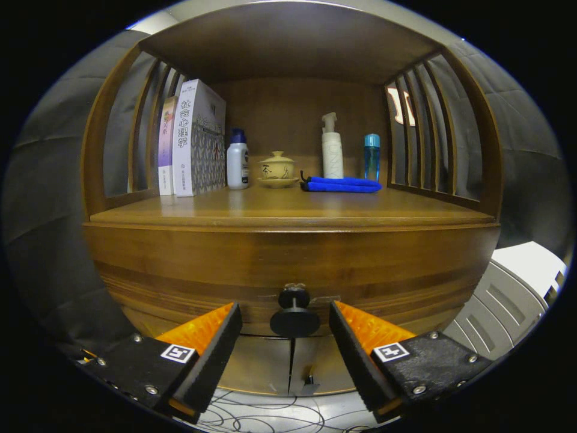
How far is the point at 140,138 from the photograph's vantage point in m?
0.243

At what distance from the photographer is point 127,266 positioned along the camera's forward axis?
0.483 ft

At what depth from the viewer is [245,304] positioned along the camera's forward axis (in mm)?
151

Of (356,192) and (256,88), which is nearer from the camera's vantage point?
(356,192)

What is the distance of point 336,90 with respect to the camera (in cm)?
42.1

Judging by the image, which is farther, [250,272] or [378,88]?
[378,88]

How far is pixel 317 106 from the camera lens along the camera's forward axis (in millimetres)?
437

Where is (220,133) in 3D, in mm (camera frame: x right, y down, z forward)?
(-150, -216, 387)

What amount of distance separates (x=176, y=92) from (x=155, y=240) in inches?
15.00

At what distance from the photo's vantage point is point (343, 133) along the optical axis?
456 millimetres

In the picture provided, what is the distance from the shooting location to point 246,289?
0.487 ft

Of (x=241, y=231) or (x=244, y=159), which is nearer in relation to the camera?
(x=241, y=231)

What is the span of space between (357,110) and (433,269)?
0.484 meters

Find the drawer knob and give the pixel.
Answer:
(294, 315)

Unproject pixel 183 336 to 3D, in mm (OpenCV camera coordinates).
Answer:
(-59, 77, 78)

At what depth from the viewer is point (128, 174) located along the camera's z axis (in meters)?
0.234

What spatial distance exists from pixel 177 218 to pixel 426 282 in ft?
0.792

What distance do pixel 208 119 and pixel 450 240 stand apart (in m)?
0.428
